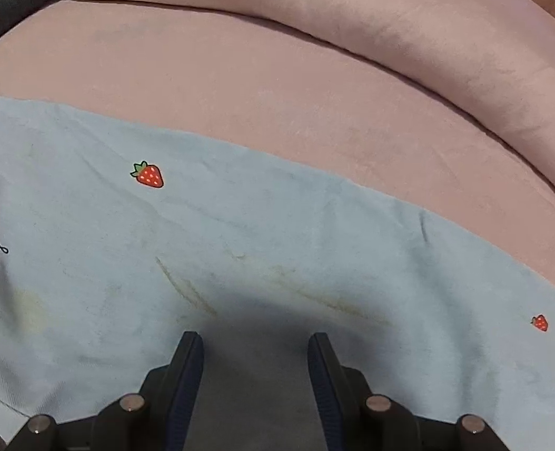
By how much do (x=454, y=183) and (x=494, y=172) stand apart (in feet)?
0.127

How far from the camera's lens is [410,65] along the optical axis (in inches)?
7.26

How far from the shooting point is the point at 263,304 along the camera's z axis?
111mm

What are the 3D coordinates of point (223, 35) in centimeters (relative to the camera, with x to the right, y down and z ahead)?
(-3.3, -12.4, 18.1)

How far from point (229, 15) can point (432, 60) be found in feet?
0.477

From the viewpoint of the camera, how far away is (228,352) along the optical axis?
103mm

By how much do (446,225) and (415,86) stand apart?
105 mm

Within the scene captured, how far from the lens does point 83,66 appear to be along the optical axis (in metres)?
0.154

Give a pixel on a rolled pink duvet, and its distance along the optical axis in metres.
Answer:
[417, 22], 0.159 metres

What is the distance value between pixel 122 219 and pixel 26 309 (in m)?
0.052

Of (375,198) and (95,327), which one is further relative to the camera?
(375,198)

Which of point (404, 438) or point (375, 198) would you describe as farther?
point (375, 198)

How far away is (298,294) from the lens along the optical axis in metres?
0.114

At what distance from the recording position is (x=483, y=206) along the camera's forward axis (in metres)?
0.133

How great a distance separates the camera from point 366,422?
0.221 ft

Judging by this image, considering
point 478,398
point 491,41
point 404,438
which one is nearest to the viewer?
point 404,438

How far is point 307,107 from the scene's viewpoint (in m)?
0.148

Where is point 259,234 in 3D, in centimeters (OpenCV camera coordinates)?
(-0.7, 0.3, 11.9)
